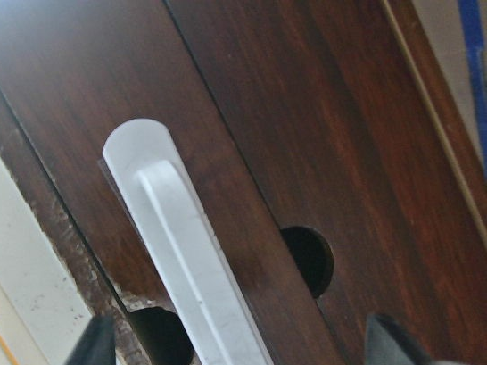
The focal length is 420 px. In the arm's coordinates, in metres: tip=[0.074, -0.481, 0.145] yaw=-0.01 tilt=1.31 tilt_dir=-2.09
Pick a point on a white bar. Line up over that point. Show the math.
White bar: at (141, 155)
Spot straight below the gripper: (239, 314)
Gap right in the image ≈ -0.074 m
Gap up in the image ≈ 0.011 m
Image right, in the arm's axes = (cos(yaw), sin(yaw)) = (cos(-0.01), sin(-0.01)) = (1.000, -0.010)
Image up, in the arm's axes = (-sin(yaw), cos(yaw)) = (0.010, 1.000)
Move = gap right · image right + gap up · image up = -0.074 · (1.000, -0.010) + 0.011 · (0.010, 1.000) = (-0.074, 0.012) m
Goal = tip + move = (0.074, -0.481) + (-0.074, 0.012) = (0.000, -0.469) m
Distance to move = √((-0.074)² + 0.012²) = 0.075 m
Lined up before the move (within 0.02 m)? 0.075 ≥ 0.02, so no
